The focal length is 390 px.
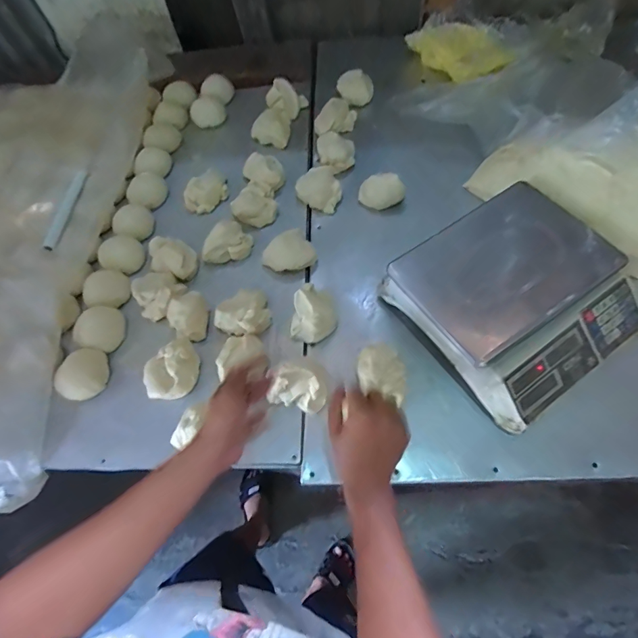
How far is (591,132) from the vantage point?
0.676m

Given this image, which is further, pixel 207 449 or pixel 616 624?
pixel 616 624

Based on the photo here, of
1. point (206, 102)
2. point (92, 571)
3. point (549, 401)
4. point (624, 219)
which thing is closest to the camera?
point (92, 571)

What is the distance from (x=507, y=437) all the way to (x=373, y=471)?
1.000 ft

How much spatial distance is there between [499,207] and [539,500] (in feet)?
3.239

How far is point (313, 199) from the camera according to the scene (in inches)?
33.46

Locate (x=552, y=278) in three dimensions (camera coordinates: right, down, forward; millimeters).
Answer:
(399, -70, 665)

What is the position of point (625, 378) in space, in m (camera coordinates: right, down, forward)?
(0.525, 0.101, 0.666)

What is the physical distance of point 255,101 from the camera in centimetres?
101.9

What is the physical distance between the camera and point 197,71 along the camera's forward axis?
121.3cm

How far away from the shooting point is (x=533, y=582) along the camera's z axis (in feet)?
3.811

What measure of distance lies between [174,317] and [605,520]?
132.3 centimetres

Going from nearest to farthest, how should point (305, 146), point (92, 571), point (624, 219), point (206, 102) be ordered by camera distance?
point (92, 571) < point (624, 219) < point (305, 146) < point (206, 102)

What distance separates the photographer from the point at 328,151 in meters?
0.896

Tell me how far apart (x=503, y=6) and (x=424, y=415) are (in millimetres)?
1278

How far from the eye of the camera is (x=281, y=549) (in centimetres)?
125.3

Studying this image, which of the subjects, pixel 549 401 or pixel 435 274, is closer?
pixel 549 401

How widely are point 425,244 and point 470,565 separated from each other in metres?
1.060

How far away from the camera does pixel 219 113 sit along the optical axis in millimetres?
1055

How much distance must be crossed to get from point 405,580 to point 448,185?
0.762 meters

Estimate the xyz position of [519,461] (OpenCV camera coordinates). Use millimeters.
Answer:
(310, 220, 601)

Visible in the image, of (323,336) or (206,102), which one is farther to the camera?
(206,102)

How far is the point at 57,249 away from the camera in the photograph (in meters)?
0.860
